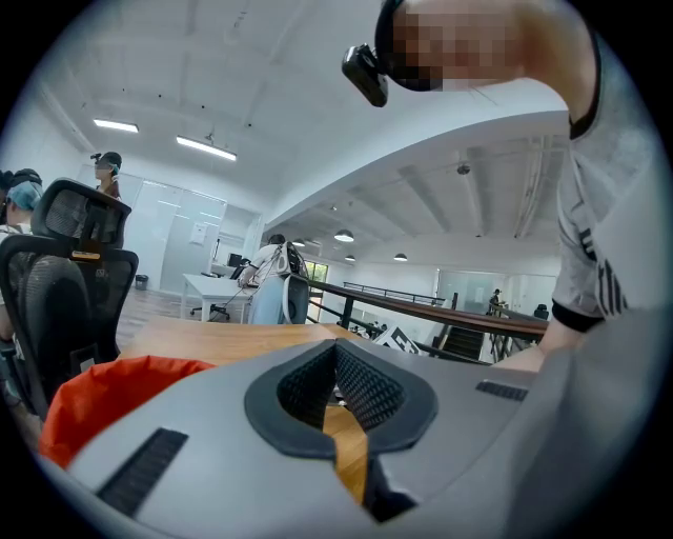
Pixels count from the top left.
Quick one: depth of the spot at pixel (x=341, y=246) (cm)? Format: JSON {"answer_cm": 745.0}
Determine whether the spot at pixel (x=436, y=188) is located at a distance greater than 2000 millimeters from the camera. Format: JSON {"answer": true}
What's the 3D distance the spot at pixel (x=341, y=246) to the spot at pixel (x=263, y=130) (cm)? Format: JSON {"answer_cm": 562.2}
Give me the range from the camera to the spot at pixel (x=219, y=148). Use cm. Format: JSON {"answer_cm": 201.7}
